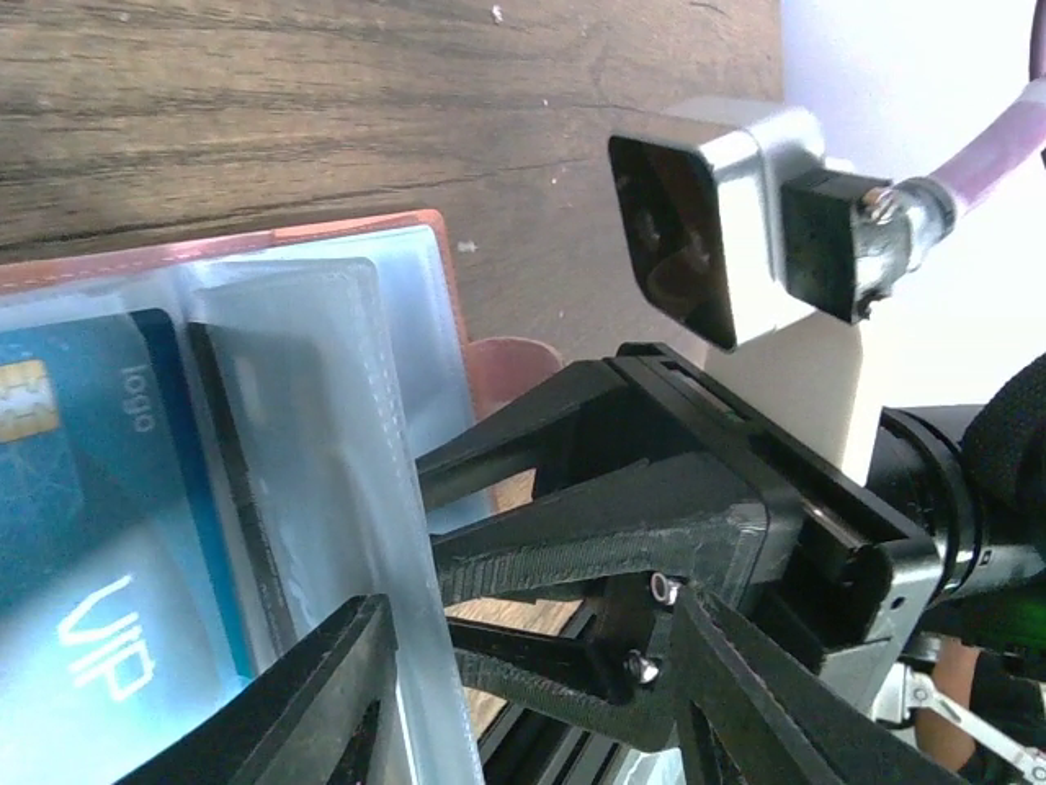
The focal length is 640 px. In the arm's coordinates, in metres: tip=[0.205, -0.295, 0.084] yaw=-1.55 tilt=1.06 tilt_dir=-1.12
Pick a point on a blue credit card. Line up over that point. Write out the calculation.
Blue credit card: pixel (121, 625)
Where the gripper would land: (268, 563)
Offset right in the image ≈ -0.026 m
Offset up in the image ≈ -0.003 m
Image right, in the arm's axes = (cos(yaw), sin(yaw)) = (cos(-1.55), sin(-1.55)) = (0.021, -1.000)
Image up, in the arm's axes = (-sin(yaw), cos(yaw)) = (1.000, 0.021)
Move = offset right · image right + offset up · image up = -0.026 · (0.021, -1.000) + (-0.003) · (1.000, 0.021) = (-0.004, 0.026) m
Goal = tip + move = (0.205, -0.295) + (-0.004, 0.026) = (0.201, -0.269) m
Distance to move = √((-0.004)² + 0.026²) = 0.026 m
Lined up before moving (within 0.02 m)? 0.026 ≥ 0.02, so no
